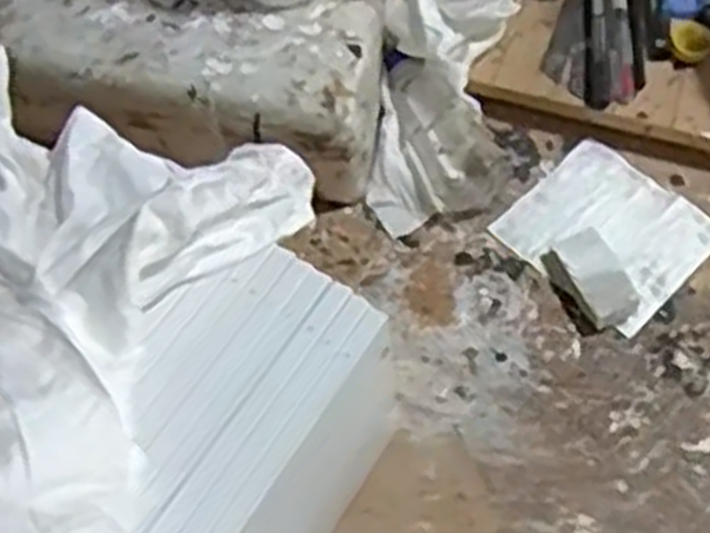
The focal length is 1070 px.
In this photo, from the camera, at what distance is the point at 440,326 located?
2.347ft

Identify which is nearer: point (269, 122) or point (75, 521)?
point (75, 521)

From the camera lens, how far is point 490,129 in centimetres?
79.6

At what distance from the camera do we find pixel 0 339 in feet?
1.684

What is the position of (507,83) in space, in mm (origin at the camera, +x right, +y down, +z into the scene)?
(115, -138, 805)

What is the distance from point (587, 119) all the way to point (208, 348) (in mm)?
366

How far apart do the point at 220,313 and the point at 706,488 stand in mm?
320

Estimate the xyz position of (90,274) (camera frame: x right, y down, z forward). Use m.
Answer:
(-0.132, 0.004, 0.542)

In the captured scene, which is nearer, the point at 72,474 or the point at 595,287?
the point at 72,474

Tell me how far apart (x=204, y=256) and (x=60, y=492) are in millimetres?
163

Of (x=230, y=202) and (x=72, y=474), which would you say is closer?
(x=72, y=474)

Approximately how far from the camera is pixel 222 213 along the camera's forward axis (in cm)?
57.5

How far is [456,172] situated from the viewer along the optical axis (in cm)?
76.0

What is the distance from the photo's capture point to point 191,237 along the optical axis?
1.821ft

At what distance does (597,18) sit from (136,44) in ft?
1.125

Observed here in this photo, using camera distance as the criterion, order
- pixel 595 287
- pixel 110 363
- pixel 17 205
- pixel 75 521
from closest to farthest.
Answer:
pixel 75 521 → pixel 110 363 → pixel 17 205 → pixel 595 287

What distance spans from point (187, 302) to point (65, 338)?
0.085 m

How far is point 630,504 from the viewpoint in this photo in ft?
2.133

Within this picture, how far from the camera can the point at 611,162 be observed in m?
0.792

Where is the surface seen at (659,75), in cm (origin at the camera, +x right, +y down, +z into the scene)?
(22.7, -14.3, 78.9)

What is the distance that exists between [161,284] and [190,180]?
2.28 inches

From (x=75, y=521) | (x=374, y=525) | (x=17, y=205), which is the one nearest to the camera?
(x=75, y=521)

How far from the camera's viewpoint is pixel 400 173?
2.531ft
